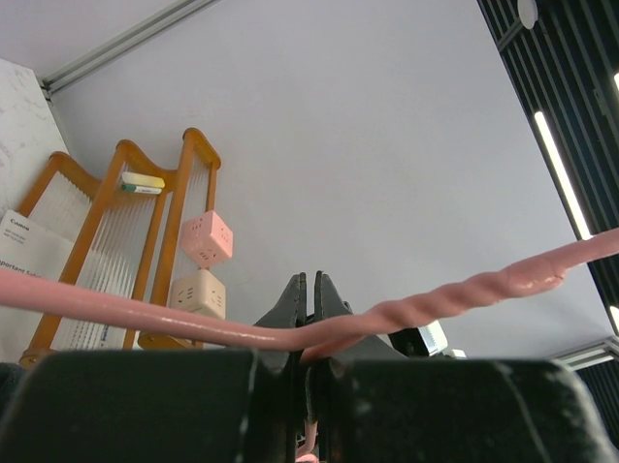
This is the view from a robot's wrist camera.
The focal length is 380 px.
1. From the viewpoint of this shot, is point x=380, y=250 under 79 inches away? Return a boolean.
True
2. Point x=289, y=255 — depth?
About 33.8 inches
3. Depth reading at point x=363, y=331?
About 3.4 inches
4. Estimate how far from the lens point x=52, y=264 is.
About 25.4 inches
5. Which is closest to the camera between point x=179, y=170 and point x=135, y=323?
Point x=135, y=323
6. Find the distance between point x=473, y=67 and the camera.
About 29.6 inches
